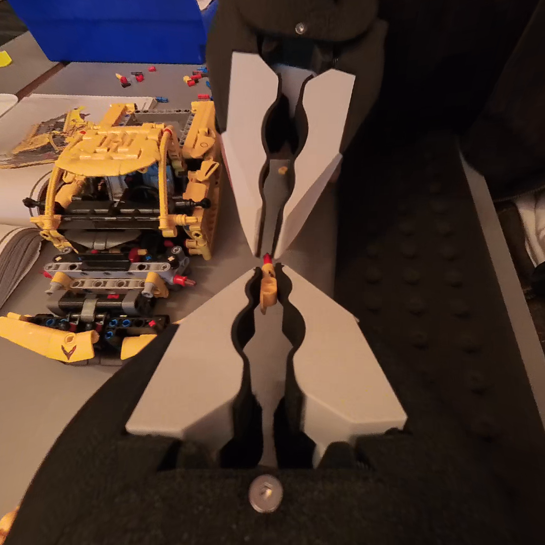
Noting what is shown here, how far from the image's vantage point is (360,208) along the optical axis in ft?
0.752

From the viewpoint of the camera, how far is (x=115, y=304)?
174 millimetres

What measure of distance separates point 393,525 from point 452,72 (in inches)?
12.55

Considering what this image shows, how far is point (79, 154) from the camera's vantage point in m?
0.202

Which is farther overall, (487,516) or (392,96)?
(392,96)

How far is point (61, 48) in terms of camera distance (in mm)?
479

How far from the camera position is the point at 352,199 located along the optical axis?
0.240 metres

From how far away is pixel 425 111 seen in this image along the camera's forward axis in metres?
0.271

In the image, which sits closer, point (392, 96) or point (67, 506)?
point (67, 506)

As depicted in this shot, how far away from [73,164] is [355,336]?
0.696 feet

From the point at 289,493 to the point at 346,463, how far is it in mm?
14

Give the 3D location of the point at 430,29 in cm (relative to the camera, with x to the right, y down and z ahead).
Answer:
(12.2, -18.5, 23.6)

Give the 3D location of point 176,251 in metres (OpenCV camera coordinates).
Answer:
(-0.067, -0.013, 0.203)

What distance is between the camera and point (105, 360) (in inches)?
6.96

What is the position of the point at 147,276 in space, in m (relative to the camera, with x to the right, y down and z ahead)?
(-0.082, 0.004, 0.188)

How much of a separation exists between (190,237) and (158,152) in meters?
0.061

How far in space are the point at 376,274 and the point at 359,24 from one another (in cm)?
13.2

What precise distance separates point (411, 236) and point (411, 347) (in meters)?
0.086

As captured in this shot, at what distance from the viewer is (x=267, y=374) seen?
171mm

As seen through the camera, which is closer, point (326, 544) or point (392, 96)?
point (326, 544)

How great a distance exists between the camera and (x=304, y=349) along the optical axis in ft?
0.274
